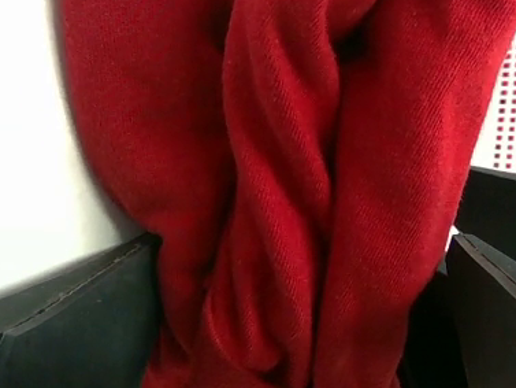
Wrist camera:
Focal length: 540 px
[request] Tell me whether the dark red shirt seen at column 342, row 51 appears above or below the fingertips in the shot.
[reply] In the shot, the dark red shirt seen at column 342, row 51 is above the fingertips.
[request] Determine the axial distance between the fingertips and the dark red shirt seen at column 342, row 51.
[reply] Something like 0.008 meters.
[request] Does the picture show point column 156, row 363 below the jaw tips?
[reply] Yes.
